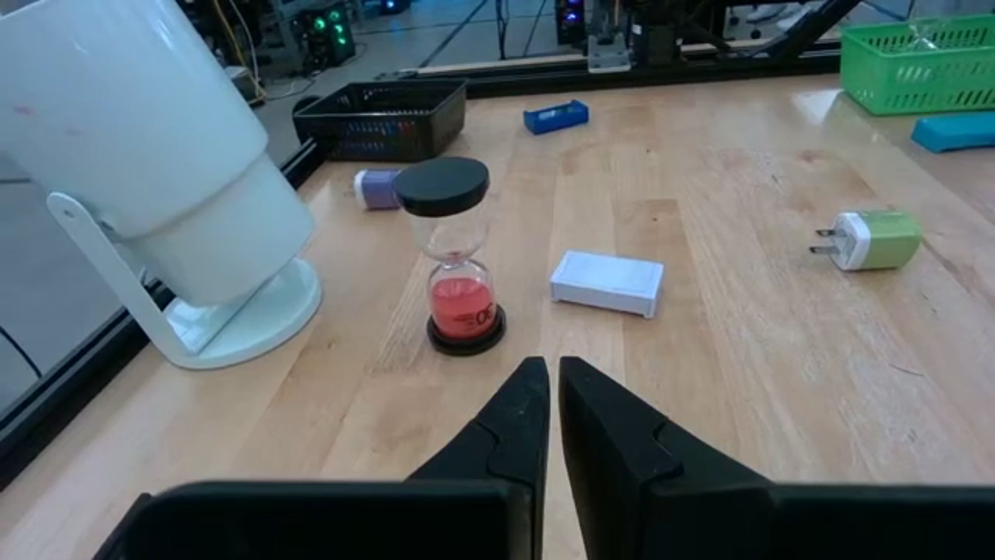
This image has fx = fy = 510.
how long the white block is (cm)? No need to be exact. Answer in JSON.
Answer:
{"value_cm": 6}
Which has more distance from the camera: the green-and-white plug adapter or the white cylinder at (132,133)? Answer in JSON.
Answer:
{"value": "green-and-white plug adapter"}
